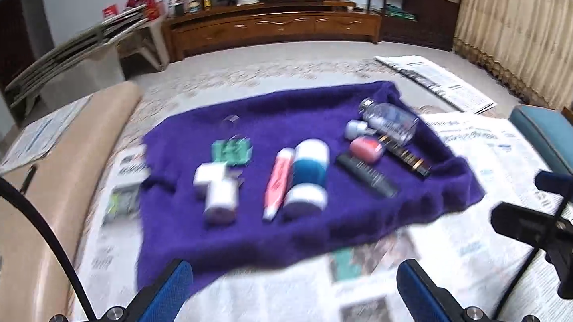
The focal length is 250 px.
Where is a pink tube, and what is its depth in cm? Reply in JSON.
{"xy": [278, 181], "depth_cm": 24.3}
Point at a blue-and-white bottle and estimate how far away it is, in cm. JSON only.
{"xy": [308, 181], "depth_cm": 21.6}
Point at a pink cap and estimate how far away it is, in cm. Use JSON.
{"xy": [365, 149], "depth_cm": 25.5}
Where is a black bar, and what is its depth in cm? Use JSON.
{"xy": [366, 175], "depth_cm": 24.9}
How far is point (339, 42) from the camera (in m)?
1.829
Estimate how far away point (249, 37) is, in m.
1.688
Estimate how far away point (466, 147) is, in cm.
30.8
